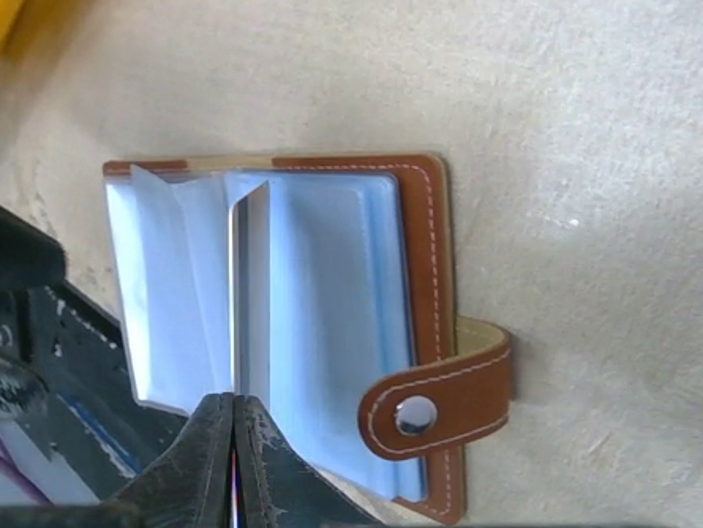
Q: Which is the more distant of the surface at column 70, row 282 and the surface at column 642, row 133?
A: the surface at column 70, row 282
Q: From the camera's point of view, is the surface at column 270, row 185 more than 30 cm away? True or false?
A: false
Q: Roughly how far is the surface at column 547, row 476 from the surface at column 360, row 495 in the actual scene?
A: 7.0 cm
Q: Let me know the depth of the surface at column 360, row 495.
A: 22.3 cm
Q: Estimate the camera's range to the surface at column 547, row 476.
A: 17.5 cm
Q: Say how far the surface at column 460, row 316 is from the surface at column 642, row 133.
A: 6.0 cm
